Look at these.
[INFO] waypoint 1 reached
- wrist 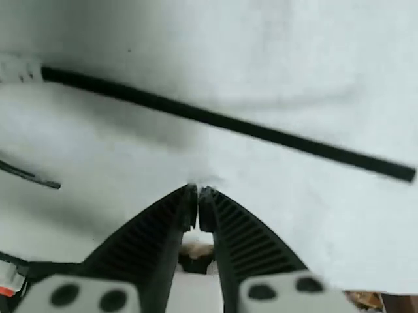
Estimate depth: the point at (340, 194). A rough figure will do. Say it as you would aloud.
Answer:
Fifteen centimetres
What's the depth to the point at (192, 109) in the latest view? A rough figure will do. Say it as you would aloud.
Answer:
Eleven centimetres
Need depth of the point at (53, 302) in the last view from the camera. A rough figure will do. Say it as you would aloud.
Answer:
Seven centimetres
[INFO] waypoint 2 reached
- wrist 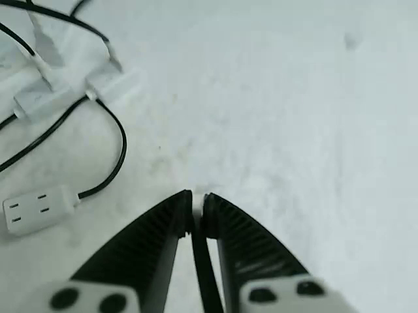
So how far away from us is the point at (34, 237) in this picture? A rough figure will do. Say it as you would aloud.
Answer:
Twenty-five centimetres
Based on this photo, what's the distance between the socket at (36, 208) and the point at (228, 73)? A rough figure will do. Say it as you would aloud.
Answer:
Twenty-three centimetres
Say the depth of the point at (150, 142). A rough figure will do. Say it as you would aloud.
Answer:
Twenty-nine centimetres
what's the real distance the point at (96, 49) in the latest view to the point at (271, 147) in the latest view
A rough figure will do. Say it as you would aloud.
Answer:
Twenty-two centimetres
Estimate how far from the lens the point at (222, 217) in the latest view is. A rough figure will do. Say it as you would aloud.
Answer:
Twelve centimetres
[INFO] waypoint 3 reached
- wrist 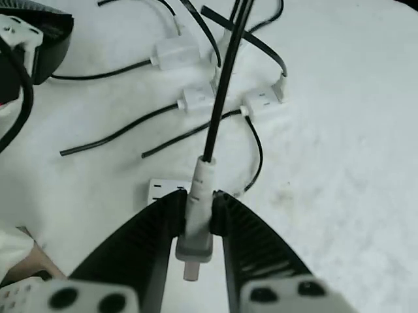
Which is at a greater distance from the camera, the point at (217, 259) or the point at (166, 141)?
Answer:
The point at (166, 141)
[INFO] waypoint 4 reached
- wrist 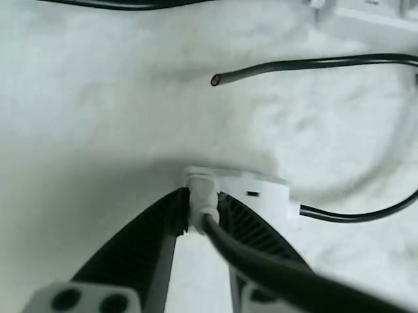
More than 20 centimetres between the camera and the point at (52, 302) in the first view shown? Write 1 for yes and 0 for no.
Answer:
0
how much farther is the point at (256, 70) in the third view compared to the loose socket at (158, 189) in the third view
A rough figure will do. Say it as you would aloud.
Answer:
Six centimetres
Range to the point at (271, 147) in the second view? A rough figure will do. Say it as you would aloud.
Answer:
Thirty centimetres
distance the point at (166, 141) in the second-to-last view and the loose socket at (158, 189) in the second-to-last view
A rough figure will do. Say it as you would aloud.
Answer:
Five centimetres
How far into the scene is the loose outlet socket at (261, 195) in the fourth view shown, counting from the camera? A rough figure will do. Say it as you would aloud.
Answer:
Fourteen centimetres
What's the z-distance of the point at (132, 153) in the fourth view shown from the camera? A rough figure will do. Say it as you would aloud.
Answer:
Thirteen centimetres
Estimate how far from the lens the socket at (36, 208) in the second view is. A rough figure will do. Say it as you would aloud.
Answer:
Twenty-six centimetres
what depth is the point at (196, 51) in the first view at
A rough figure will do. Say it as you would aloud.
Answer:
Nine centimetres
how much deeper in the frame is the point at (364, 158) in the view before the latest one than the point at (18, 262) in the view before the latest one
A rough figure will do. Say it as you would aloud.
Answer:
Five centimetres
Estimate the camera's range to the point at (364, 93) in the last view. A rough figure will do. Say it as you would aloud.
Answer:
Fourteen centimetres
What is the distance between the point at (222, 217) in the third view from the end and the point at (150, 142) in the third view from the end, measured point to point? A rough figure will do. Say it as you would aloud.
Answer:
Nineteen centimetres
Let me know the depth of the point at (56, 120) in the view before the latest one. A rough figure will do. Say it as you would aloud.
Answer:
Thirty-three centimetres
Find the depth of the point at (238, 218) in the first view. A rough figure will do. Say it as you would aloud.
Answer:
Eleven centimetres
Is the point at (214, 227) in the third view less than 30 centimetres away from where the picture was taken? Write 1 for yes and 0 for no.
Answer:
1
